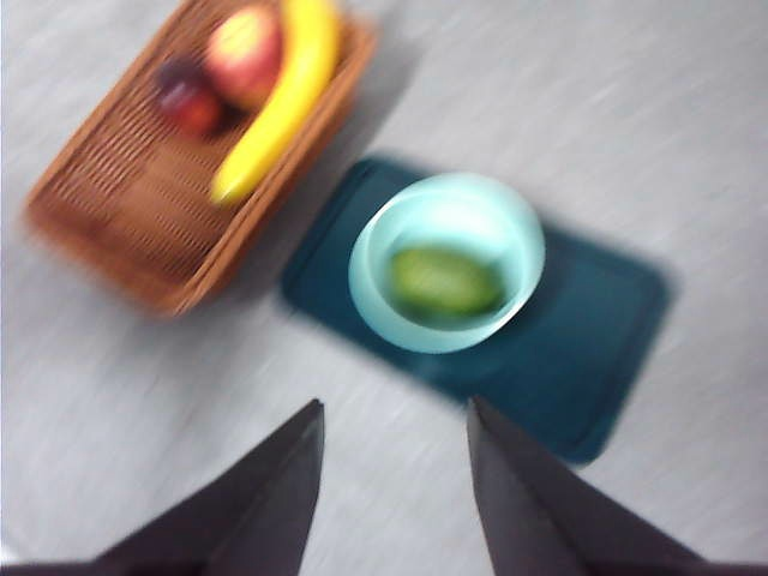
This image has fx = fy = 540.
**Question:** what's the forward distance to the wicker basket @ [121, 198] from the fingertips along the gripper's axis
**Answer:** Close to 37.4 centimetres.

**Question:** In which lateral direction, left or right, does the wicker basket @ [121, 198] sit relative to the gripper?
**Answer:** Pretty sure it's left.

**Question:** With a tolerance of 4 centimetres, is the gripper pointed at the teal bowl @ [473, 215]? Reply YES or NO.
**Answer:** NO

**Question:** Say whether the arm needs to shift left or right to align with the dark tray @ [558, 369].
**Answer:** Hmm, right.

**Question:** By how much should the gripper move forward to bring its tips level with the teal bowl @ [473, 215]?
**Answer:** Looks like 27.7 centimetres.

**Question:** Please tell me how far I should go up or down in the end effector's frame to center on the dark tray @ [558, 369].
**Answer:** The gripper should go 11.7 centimetres down.

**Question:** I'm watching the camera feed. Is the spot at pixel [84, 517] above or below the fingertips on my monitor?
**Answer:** The spot at pixel [84, 517] appears below the fingertips in the photo.

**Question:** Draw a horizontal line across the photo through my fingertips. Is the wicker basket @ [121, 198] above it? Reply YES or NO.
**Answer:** YES.

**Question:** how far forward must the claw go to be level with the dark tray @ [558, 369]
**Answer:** Roughly 22.5 centimetres.

